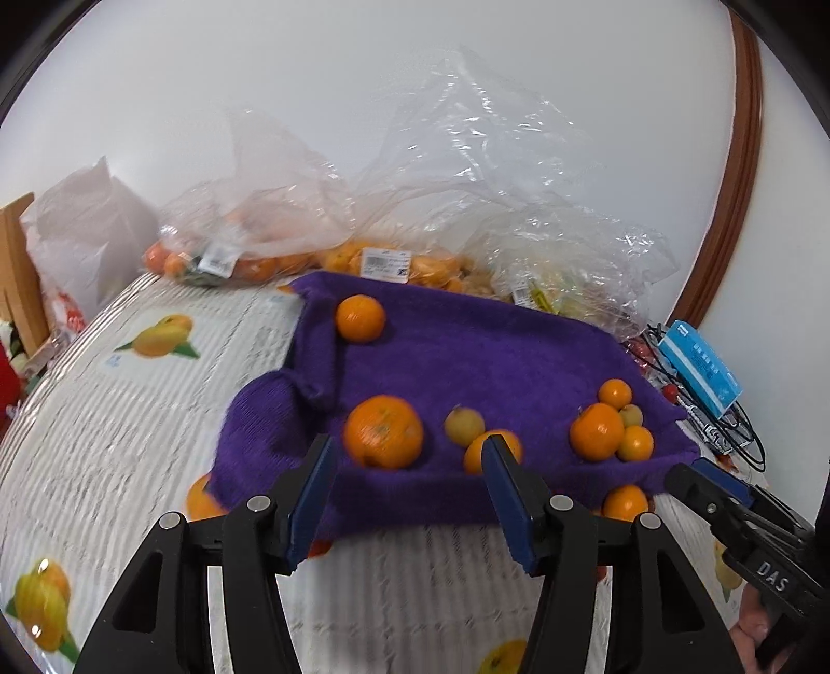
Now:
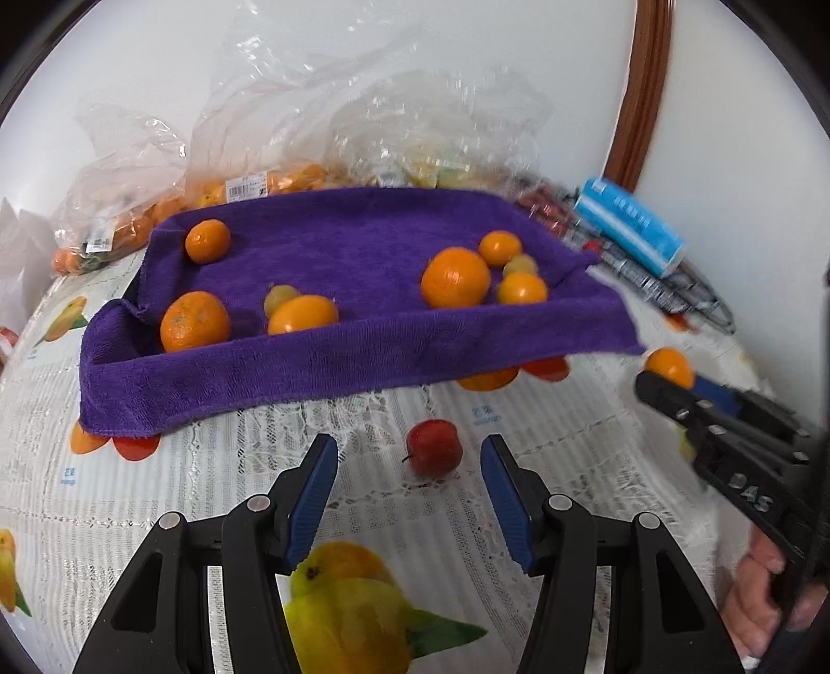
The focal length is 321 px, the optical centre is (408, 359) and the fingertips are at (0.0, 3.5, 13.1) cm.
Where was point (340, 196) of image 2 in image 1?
[486, 308]
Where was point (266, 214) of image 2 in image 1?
[413, 305]
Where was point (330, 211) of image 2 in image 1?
[472, 319]
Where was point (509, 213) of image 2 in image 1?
[620, 358]
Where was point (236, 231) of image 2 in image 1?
[387, 317]
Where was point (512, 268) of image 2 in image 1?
[629, 419]
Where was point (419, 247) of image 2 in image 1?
[551, 378]
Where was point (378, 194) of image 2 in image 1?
[518, 313]
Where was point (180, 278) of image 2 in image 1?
[335, 355]
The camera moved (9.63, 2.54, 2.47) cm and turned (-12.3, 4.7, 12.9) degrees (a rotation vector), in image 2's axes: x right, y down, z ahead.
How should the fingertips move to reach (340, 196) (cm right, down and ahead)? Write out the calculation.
In image 1: (486, 308)
Lens distortion: too large to triangulate
Depth by eye ≈ 27.0 cm
Right of the camera ≈ -6.5 cm
Down from the camera ≈ -15.5 cm
Offset = (right, down, depth) - fingertips = (-6.5, -15.5, 27.0) - (0.0, 3.5, 13.1) = (-6.5, -19.0, 13.9) cm
Between the fingers? no
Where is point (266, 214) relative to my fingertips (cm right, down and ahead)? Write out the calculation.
In image 1: (413, 305)
Lens distortion: too large to triangulate
Depth by eye ≈ 25.3 cm
Right of the camera ≈ -13.1 cm
Down from the camera ≈ -13.4 cm
Offset = (right, down, depth) - fingertips = (-13.1, -13.4, 25.3) - (0.0, 3.5, 13.1) = (-13.1, -16.9, 12.2) cm
Between the fingers? no
